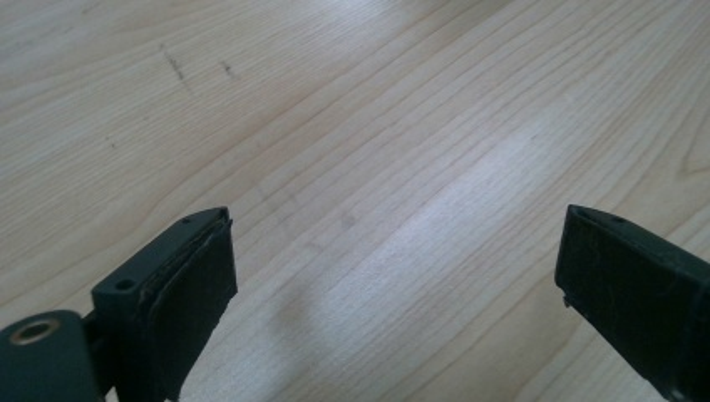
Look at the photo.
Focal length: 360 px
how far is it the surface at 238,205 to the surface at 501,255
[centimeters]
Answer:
10.7 cm
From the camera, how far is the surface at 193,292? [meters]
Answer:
0.075 m
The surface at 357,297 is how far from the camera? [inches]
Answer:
5.3 in
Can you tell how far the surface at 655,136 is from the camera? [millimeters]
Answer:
155 mm
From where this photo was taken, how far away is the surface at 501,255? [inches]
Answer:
5.4 in
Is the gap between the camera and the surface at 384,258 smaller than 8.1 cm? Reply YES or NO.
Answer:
NO
